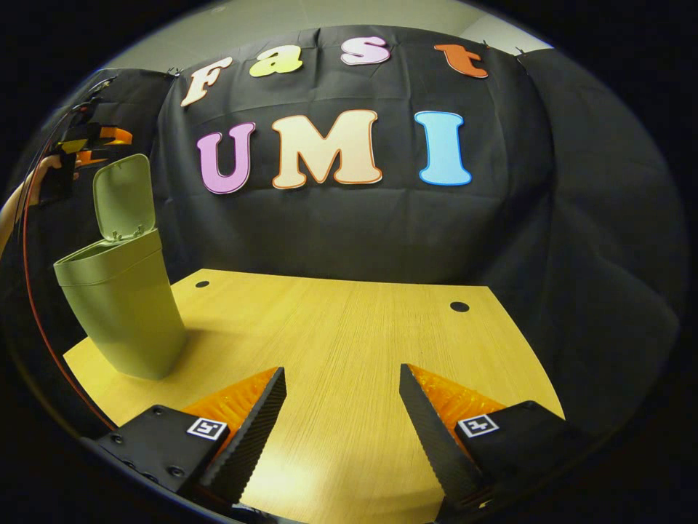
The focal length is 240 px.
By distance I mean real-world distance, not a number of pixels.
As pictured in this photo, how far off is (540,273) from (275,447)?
3.012ft

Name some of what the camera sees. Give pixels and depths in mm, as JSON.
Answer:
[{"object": "desk", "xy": [343, 327], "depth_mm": 486}]

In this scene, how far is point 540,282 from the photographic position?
653 millimetres

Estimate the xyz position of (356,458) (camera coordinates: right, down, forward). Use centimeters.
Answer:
(1.4, 26.0, 18.8)

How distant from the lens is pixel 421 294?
25.52 inches

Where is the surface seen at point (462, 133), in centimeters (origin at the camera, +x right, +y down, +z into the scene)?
(34.6, -45.4, 57.6)

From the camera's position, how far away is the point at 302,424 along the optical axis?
0.795ft

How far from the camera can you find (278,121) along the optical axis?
0.664 m

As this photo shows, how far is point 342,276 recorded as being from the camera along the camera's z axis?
2.526 ft

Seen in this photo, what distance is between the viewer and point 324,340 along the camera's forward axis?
44.0 cm

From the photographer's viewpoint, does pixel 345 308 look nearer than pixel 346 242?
Yes

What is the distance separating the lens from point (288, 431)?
0.743 feet

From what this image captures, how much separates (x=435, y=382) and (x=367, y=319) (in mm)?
415

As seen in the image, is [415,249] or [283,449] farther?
[415,249]

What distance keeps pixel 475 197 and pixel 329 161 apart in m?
0.450

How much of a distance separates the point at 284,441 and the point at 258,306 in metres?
0.410

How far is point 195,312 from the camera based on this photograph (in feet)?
1.714

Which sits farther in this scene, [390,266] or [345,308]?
[390,266]
